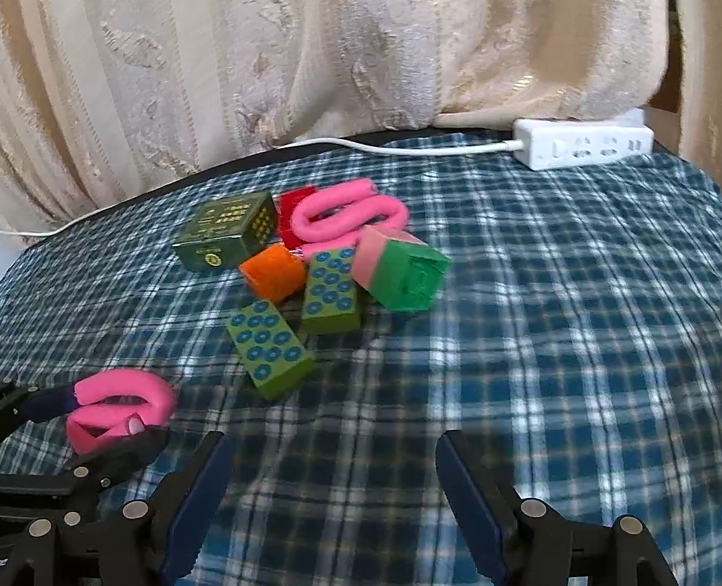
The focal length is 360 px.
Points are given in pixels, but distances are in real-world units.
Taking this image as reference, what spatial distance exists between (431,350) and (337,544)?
101mm

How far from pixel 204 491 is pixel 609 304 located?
0.216 meters

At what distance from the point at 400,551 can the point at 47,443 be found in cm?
24.8

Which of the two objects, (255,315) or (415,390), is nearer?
(415,390)

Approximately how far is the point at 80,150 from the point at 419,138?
0.507m

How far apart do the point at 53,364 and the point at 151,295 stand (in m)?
0.119

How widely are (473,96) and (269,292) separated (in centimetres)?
31.4

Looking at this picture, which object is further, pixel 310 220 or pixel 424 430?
pixel 310 220

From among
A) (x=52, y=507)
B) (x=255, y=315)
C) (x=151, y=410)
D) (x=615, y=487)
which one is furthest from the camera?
(x=255, y=315)

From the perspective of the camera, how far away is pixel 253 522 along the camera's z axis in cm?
12.6

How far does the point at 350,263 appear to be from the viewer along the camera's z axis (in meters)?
0.218

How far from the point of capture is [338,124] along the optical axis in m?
0.412

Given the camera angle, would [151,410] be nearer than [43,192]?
Yes

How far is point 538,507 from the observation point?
68 mm

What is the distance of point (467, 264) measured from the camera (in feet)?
0.720

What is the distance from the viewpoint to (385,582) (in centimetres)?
10.2

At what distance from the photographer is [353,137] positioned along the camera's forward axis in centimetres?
41.8

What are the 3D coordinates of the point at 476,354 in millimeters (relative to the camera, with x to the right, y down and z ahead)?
(57, 29, 171)

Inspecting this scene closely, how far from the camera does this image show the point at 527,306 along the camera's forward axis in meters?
0.187

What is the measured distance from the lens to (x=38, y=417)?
13.9 centimetres

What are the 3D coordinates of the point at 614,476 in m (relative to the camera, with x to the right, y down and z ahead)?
(0.109, 0.072, 0.111)

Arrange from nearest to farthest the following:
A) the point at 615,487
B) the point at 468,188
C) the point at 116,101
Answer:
the point at 615,487 < the point at 468,188 < the point at 116,101

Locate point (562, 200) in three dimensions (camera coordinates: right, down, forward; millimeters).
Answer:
(167, -81, 261)
